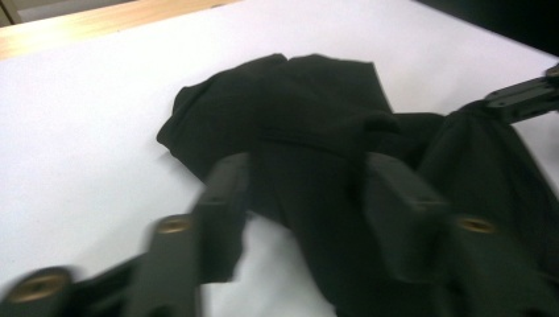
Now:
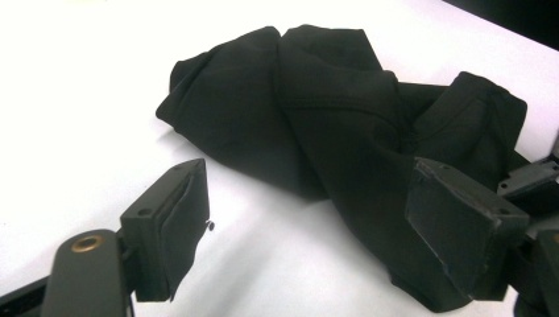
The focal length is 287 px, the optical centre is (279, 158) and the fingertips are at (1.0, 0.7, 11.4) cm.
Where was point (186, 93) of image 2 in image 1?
[184, 117]
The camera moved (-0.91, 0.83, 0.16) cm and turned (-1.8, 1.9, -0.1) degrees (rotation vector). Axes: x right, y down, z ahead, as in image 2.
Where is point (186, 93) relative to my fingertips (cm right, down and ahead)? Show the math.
Same point in image 1: (184, 117)
Lens distortion: small
Without the rotation = (184, 117) rotated by (1.8, -1.9, 0.1) degrees = (173, 107)
Disparity in y = 107 - 93 = 14 px
Pixels from centre = 107 - 158 = -51 px
Depth = (focal length × move down - pixels from centre × move ahead) / disparity = (287 × 0.83 - (-51) × 0.16) / 14 = (238.21 - (-8.16)) / 14 = 246.37 / 14 = 17.6 cm
Right of the camera = (x - centre x) × depth / focal length = (186 - 279) × 17.6 / 287 = -5.7 cm
Down from the camera = (y - centre y) × depth / focal length = (93 - 158) × 17.6 / 287 = -4.0 cm
Offset = (right, down, depth) - fingertips = (-5.7, -4.0, 17.6) - (1.0, 0.7, 11.4) = (-6.7, -4.7, 6.2) cm
Would the fingertips close on that exact spot? no
